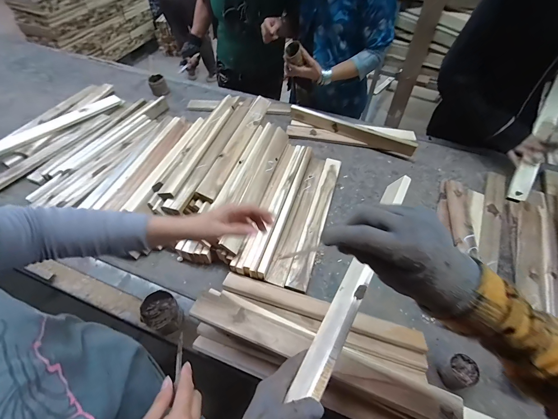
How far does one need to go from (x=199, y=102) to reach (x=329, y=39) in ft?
1.781

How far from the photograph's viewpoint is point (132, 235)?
0.417m

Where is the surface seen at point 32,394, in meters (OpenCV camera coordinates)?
(-0.219, 0.164, 0.239)

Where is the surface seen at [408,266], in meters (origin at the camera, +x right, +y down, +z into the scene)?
(0.103, 0.045, 0.214)

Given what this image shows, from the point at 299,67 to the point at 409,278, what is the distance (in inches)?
34.76

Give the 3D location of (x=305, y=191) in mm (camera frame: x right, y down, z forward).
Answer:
(80, -55, 805)

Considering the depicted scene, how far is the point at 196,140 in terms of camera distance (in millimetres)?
792

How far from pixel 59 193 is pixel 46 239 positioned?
46.8 cm

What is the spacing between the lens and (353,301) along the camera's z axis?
0.357m

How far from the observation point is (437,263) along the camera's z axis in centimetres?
21.3

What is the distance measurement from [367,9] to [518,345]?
3.210ft

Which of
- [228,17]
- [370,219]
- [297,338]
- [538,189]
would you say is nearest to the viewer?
[370,219]

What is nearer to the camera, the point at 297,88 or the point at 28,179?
the point at 28,179

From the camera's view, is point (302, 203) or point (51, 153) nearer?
point (302, 203)

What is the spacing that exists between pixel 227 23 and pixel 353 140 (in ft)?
2.391

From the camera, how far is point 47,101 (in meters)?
1.127

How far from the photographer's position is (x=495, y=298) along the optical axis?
237 mm

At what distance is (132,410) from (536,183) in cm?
118.8

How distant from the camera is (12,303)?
263mm

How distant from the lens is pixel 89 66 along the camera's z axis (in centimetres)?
125.2

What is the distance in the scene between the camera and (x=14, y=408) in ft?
0.710

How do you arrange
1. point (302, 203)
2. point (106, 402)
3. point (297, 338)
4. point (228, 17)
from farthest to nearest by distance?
point (228, 17) → point (302, 203) → point (297, 338) → point (106, 402)
